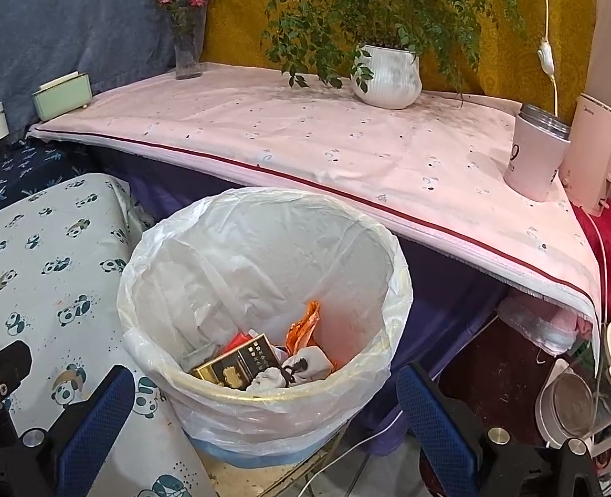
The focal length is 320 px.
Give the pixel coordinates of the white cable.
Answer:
(348, 451)

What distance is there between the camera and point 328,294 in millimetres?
411

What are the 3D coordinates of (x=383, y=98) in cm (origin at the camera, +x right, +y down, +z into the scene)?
(17.4, -32.2, 63.4)

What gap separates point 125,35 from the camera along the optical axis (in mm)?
898

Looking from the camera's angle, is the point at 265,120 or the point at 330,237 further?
the point at 265,120

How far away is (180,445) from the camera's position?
16.9 cm

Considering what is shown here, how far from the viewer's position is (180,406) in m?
0.193

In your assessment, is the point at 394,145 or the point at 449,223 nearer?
the point at 449,223

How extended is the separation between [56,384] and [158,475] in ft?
0.370

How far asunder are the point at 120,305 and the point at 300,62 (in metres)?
0.608

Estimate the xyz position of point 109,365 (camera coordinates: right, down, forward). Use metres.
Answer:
(-0.141, 0.084, 0.194)

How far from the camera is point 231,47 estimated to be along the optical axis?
3.500ft

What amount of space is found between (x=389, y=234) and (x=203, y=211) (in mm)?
194

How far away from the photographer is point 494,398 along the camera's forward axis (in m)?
0.465

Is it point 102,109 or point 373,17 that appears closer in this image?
point 373,17

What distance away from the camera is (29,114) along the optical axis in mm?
749

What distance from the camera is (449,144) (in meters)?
0.508

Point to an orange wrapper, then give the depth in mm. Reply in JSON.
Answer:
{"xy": [304, 327], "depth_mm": 374}

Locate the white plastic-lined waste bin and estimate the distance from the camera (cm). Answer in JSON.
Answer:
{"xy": [264, 292], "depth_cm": 44.3}

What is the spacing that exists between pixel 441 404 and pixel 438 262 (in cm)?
44.8

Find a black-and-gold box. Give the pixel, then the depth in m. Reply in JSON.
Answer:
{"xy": [239, 363], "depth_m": 0.329}
